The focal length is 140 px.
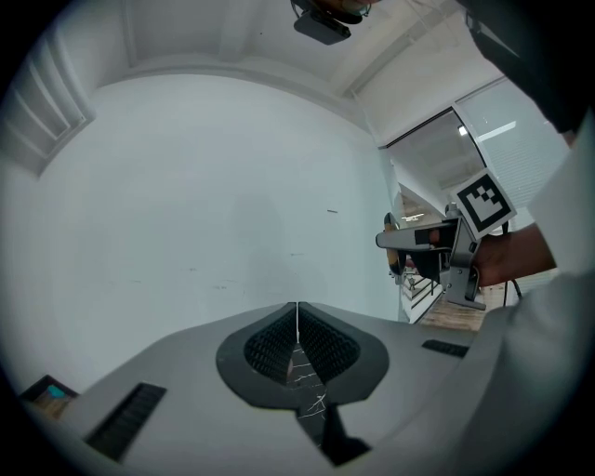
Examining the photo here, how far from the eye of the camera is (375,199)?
1.138 meters

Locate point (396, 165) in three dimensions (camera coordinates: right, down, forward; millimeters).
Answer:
(1643, -1153, 1875)

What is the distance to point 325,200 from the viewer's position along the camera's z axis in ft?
2.897

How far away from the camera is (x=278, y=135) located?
0.798 meters

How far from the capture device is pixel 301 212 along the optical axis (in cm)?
79.4

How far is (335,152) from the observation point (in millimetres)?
1003

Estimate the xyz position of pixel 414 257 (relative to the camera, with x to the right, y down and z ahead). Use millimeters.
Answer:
(182, 33, 179)

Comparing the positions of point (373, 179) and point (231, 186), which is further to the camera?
point (373, 179)

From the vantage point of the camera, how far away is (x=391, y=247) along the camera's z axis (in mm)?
172

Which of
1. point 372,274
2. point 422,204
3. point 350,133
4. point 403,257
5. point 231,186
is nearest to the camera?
point 403,257

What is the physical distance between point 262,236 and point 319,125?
40.52 inches

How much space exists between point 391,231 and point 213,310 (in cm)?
71.0

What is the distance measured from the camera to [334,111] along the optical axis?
113.0 centimetres

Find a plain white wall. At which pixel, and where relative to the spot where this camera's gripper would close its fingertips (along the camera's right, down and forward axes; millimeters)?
(204,204), offset (-434, -198, 470)

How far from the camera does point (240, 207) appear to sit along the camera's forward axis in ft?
2.138

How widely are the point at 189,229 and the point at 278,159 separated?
2.018 feet

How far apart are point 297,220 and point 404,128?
5.656 feet
